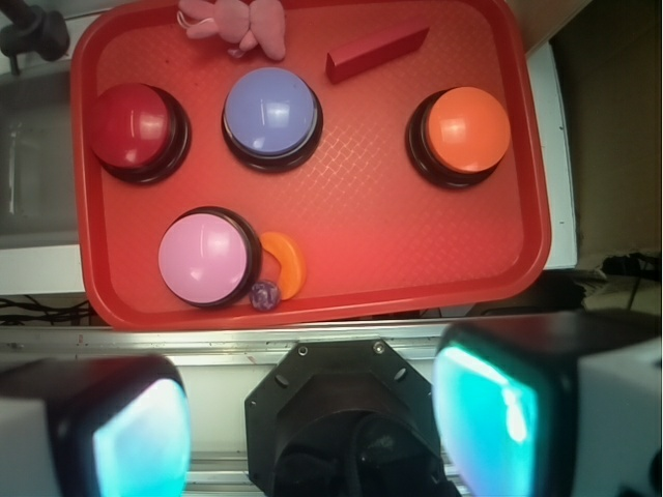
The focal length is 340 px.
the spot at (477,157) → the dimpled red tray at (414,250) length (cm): 9.3
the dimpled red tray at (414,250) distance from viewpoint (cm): 30.8
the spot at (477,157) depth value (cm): 27.5
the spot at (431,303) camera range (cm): 29.6
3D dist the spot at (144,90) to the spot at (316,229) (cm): 19.0
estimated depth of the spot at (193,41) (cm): 30.8
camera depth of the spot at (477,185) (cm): 31.1
